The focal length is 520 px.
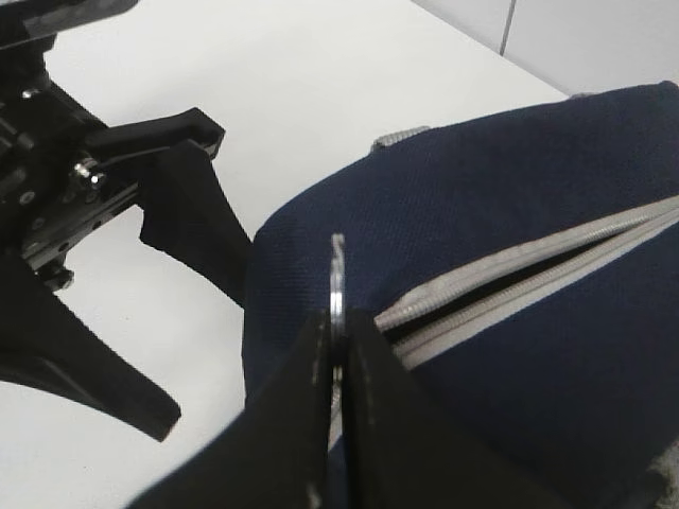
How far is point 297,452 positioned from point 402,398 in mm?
21

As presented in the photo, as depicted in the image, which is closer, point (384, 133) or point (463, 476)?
point (463, 476)

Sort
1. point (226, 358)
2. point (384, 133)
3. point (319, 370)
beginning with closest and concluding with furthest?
1. point (319, 370)
2. point (226, 358)
3. point (384, 133)

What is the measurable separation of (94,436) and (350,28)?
50.9 cm

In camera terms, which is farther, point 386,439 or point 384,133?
point 384,133

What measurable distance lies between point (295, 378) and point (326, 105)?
49.5 centimetres

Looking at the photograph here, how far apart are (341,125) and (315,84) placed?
75 millimetres

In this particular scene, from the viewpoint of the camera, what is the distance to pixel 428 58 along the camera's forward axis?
1.925 feet

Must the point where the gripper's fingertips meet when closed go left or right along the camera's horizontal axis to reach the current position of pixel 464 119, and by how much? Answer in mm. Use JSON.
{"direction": "right", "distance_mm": 124}

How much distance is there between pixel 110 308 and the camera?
0.423m

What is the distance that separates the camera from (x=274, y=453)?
6.7cm

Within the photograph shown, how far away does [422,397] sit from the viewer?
82 millimetres

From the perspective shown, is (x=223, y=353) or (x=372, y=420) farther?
(x=223, y=353)

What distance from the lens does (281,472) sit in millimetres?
62

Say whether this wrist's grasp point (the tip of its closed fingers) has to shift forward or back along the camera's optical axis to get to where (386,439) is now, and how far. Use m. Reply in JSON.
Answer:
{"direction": "back", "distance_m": 0.051}

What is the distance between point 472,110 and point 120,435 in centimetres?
42.4

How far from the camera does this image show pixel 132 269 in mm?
445

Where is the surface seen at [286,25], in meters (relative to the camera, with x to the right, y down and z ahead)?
(-0.068, -0.259, 0.649)

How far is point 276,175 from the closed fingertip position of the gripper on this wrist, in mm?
392

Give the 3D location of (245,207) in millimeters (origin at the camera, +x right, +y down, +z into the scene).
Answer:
(-89, -26, 479)

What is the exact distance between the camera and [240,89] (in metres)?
0.582

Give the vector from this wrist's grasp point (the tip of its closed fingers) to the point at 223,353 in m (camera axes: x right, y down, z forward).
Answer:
(-0.088, 0.064, 0.271)

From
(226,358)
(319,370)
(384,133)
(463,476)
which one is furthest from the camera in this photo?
(384,133)

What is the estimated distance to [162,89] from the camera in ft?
1.941

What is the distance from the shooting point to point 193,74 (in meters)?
0.605

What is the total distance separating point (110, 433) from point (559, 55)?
1.679 ft

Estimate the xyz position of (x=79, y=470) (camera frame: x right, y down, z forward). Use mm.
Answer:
(-174, 156, 348)
